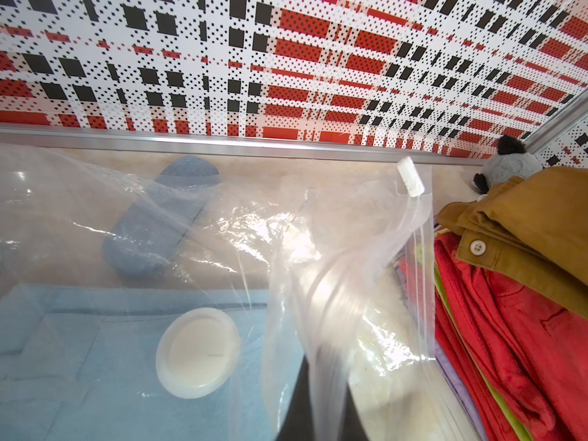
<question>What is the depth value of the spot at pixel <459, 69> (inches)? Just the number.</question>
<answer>16.8</answer>
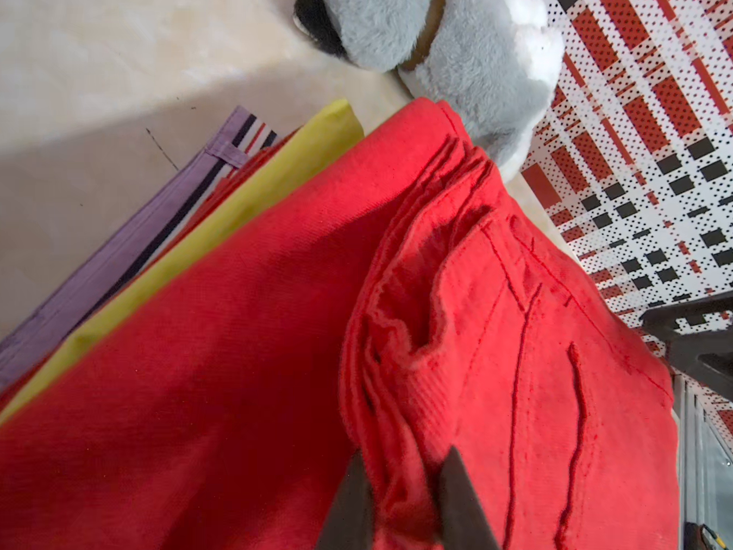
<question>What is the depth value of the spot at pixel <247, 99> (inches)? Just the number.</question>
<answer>10.4</answer>
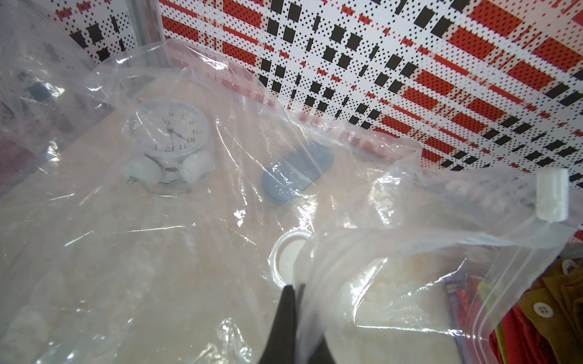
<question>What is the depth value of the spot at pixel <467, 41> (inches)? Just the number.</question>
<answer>12.6</answer>
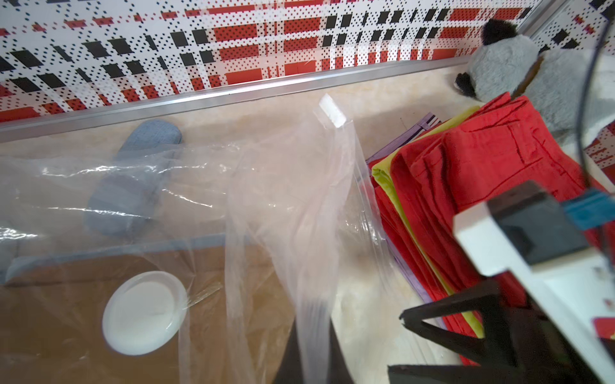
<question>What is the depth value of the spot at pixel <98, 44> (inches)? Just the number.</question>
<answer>12.0</answer>
